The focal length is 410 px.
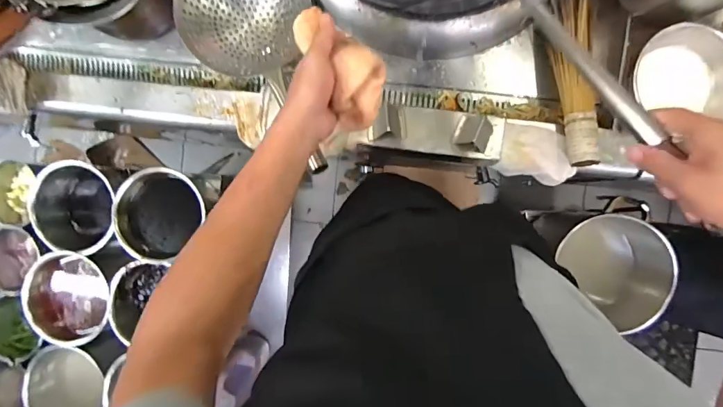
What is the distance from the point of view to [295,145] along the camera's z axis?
0.422 meters

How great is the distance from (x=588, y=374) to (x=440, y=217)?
0.869 feet

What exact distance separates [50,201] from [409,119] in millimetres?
646

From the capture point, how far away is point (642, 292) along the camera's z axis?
2.936 ft

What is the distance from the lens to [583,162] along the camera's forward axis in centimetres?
66.4

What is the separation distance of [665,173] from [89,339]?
84.7 centimetres

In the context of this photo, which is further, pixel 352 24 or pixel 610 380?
pixel 352 24

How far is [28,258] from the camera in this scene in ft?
2.659

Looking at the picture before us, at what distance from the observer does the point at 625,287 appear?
36.27 inches

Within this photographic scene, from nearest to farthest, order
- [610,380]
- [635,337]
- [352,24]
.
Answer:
[610,380] → [352,24] → [635,337]

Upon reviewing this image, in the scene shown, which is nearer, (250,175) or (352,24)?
(250,175)

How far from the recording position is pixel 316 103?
0.436 metres

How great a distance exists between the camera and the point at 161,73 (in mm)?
801

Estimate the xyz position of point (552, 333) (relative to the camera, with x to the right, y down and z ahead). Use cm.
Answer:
(12.1, 8.2, 25.6)

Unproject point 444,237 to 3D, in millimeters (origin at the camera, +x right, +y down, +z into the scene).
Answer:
(97, 40, 476)

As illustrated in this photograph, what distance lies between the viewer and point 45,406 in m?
0.724

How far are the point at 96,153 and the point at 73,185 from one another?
0.904 metres

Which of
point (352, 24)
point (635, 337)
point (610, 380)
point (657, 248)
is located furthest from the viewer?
point (635, 337)

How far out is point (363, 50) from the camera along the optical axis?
1.545 feet

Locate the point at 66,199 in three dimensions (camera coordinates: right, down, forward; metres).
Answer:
(-0.539, -0.007, 0.749)

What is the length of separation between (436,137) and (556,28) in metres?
0.286

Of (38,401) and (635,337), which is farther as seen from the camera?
(635,337)

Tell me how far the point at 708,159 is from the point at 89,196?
941 mm
